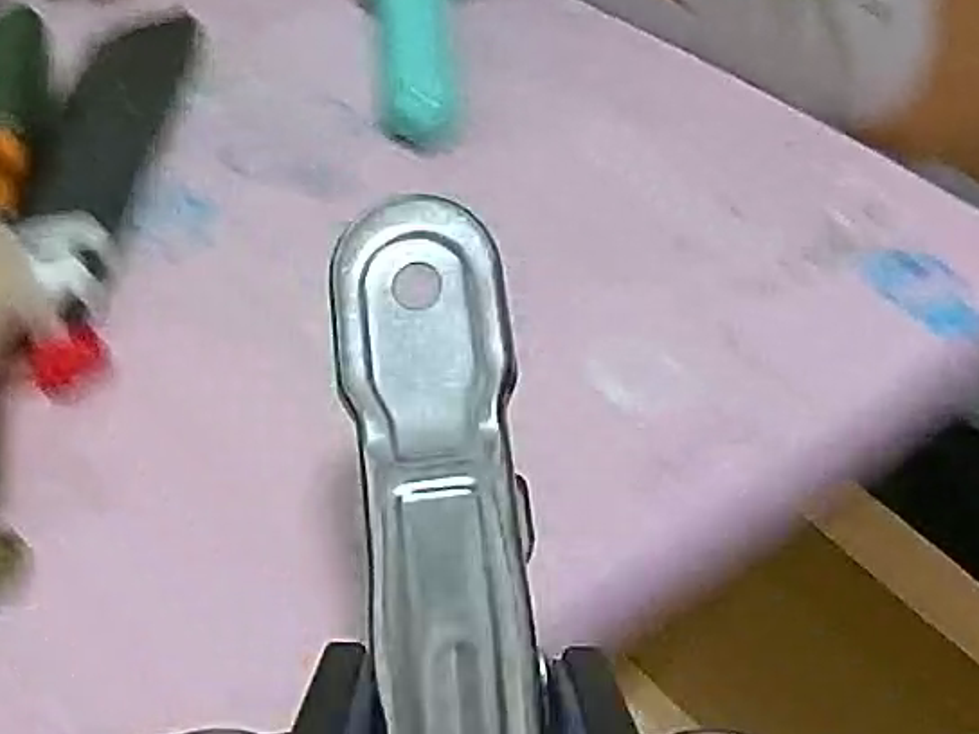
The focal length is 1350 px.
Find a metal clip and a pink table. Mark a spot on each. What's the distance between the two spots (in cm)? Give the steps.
Metal clip: at (447, 526), depth ~ 14.4 cm
Pink table: at (294, 454), depth ~ 27.2 cm
Gap across the image ~ 3.2 cm
Depth gap = 27.2 - 14.4 = 12.8 cm
Straight-line distance = sqrt(gap across the image**2 + depth gap**2) = sqrt(3.2**2 + 12.8**2) = 13.2 cm
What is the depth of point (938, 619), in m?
0.27
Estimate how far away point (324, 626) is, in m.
0.24
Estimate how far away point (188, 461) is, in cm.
27.4
